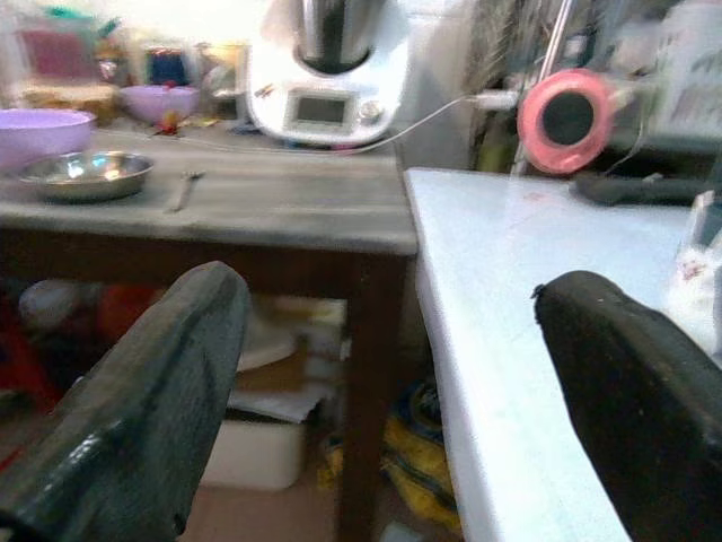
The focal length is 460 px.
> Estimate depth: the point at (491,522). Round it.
That's 19 cm.
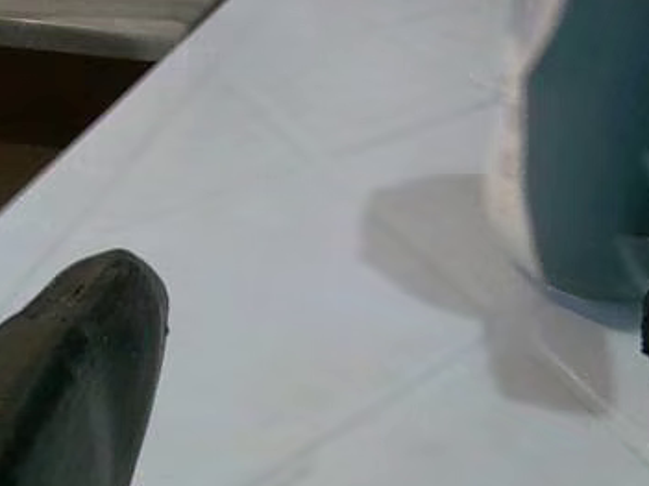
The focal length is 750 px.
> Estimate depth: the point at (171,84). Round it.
That's 36 cm.
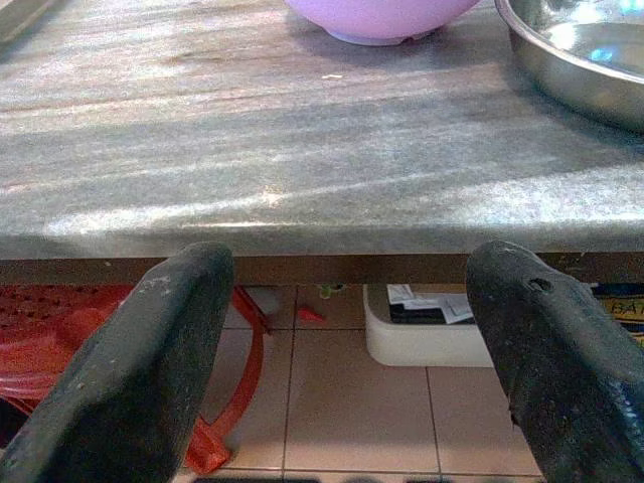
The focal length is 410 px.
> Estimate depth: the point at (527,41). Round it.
That's 16 cm.
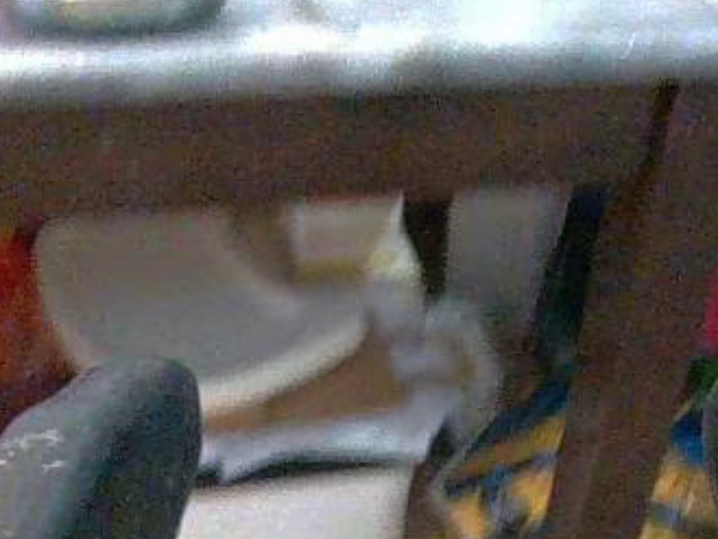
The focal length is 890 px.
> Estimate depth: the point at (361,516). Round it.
That's 98 cm.
